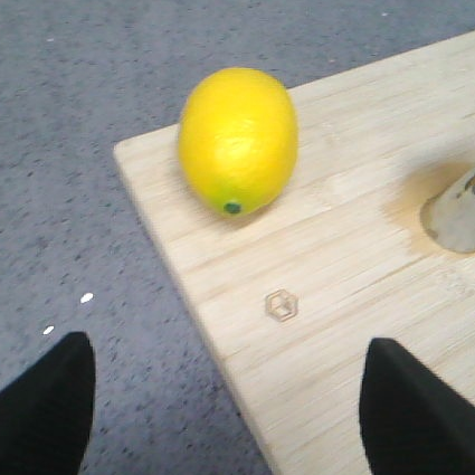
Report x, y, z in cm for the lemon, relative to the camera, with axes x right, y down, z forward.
(0.3, -4.6, 26.7)
